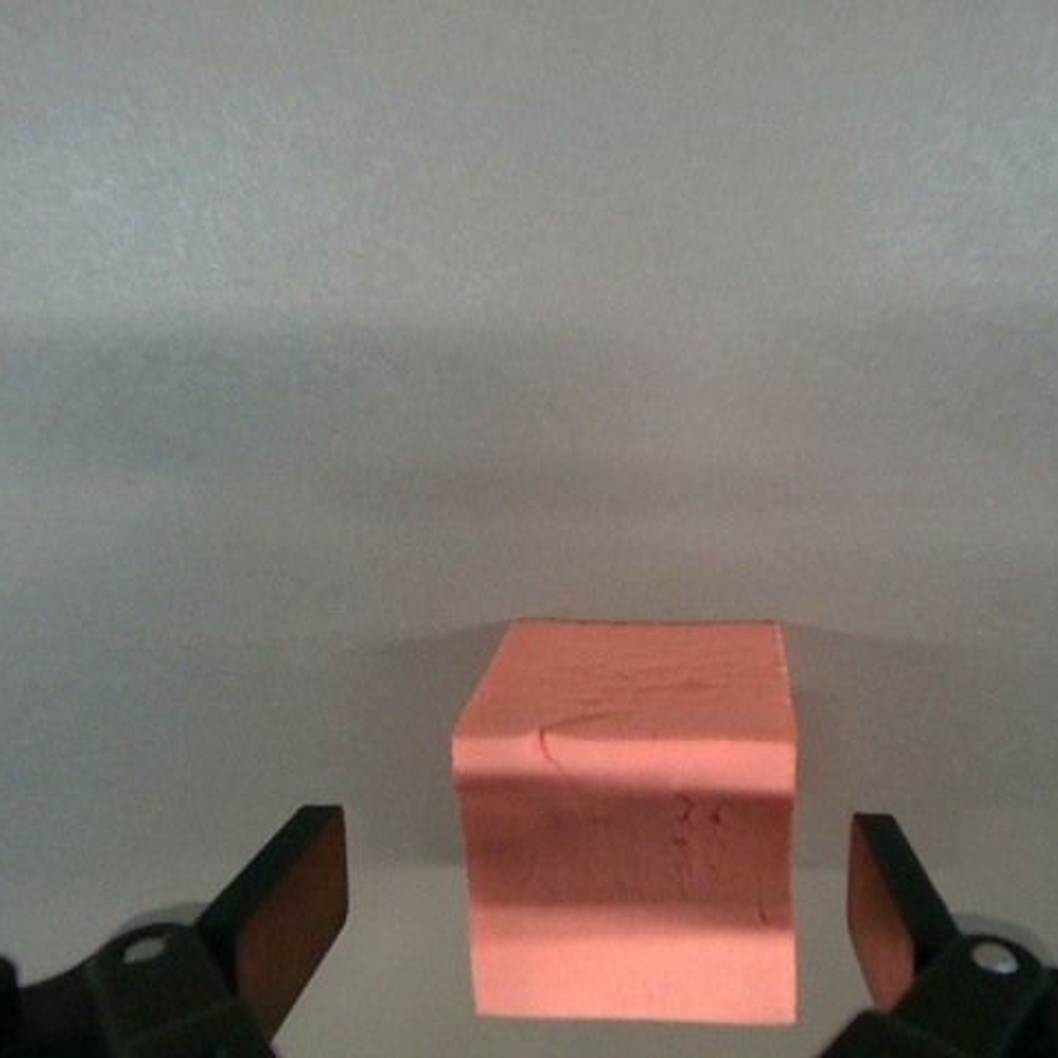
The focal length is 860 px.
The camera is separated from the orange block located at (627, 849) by 14.8 centimeters.
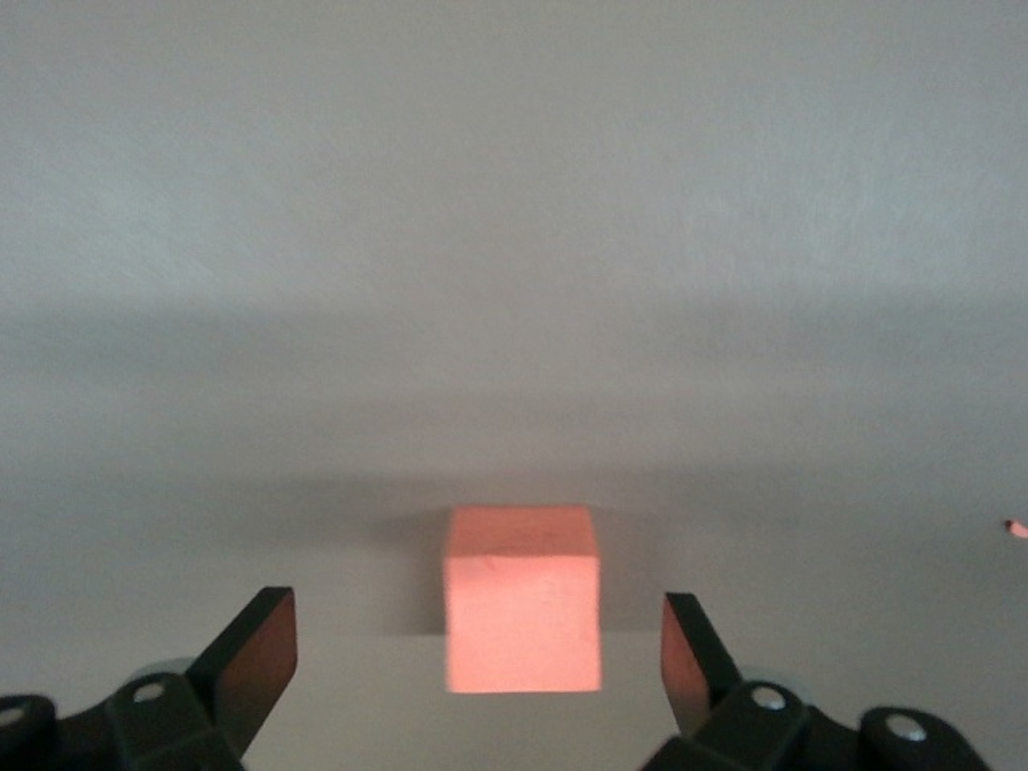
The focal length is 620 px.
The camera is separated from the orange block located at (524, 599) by 23.9 centimeters.
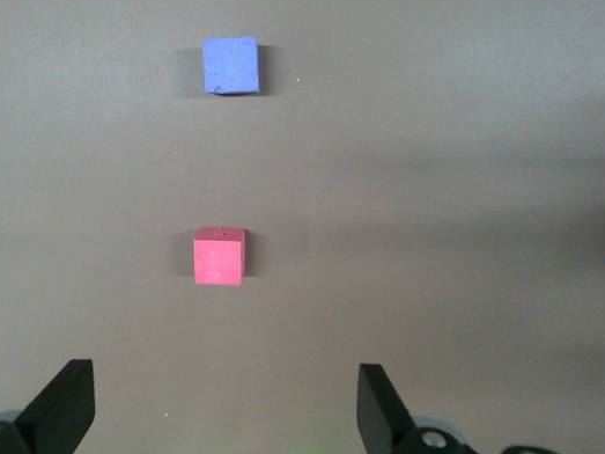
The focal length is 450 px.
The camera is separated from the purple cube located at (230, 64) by 51.1 centimeters.
